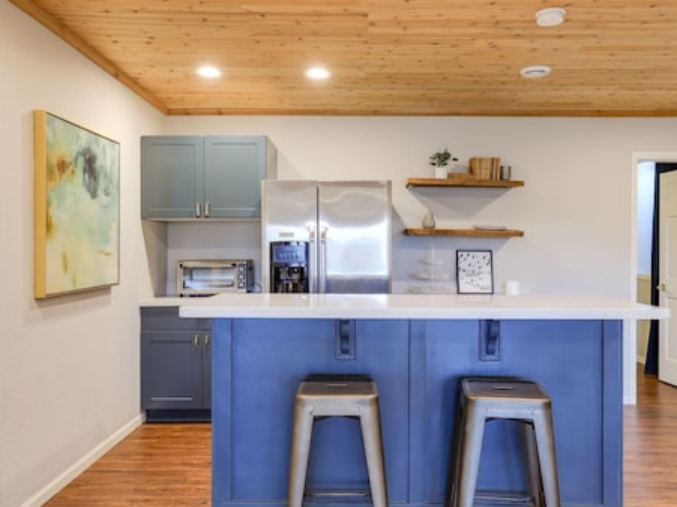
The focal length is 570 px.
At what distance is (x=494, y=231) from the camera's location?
4.38m

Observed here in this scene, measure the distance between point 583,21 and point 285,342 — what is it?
2116 millimetres

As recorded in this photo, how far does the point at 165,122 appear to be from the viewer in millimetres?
4712

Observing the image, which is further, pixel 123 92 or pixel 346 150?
pixel 346 150

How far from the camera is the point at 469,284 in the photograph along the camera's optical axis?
4612mm

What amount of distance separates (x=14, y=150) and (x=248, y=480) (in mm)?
1780

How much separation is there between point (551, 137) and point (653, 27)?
1.85 m

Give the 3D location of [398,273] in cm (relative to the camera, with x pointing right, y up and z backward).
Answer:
(50, -17, -468)

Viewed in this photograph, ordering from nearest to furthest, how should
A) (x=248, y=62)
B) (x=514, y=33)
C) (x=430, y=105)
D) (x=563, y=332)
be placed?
(x=563, y=332)
(x=514, y=33)
(x=248, y=62)
(x=430, y=105)

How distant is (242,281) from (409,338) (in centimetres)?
232

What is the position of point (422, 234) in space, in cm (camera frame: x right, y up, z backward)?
(67, 15, -447)

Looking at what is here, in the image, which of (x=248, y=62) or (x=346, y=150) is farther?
(x=346, y=150)

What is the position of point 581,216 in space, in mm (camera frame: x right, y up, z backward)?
(2022, 306, -4659)

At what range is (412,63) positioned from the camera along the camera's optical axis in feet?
11.3

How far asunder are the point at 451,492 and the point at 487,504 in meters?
0.16

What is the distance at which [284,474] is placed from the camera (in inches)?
95.9

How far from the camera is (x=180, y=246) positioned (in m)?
4.71

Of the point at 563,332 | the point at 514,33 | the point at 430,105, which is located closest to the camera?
the point at 563,332

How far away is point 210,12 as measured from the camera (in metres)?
2.73

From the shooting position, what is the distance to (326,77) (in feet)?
12.2

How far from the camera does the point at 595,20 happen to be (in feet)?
8.98

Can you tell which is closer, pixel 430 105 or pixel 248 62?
pixel 248 62

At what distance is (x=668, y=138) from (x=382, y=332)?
3585mm
